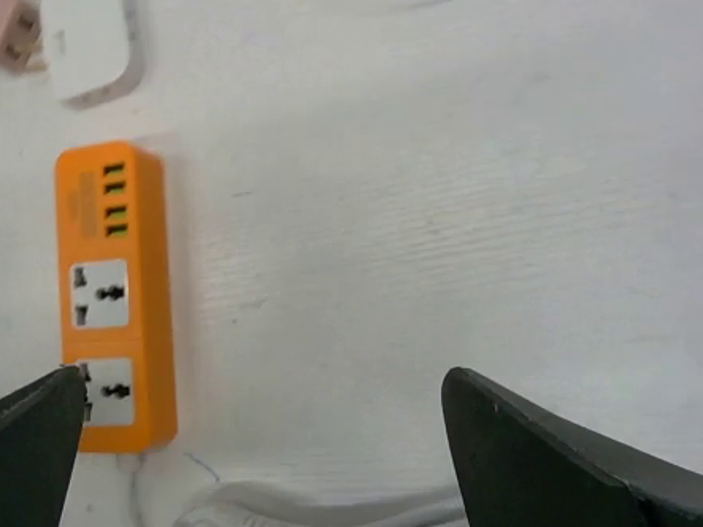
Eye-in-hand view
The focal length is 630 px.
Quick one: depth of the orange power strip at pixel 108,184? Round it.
0.32 m.
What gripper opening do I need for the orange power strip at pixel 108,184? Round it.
0.06 m.
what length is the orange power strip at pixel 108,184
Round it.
0.16 m.
